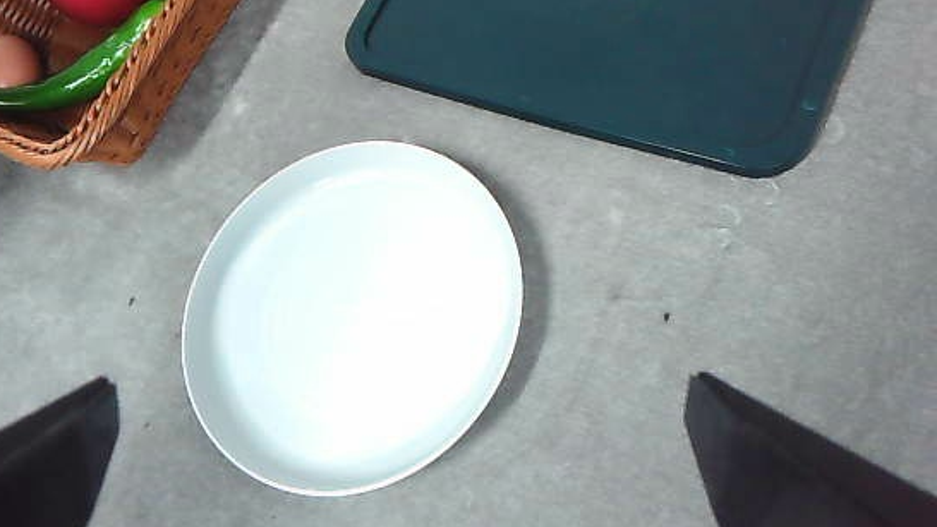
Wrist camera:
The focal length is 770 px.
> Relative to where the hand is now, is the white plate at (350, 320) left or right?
left
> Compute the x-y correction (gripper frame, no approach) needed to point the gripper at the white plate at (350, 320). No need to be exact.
left by 0.03 m / down by 0.13 m
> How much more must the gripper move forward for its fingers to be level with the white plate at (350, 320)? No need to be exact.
around 0.25 m
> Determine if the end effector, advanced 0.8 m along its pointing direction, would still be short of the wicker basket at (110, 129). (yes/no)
no
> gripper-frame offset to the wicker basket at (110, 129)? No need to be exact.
left by 0.17 m / down by 0.05 m / forward by 0.35 m
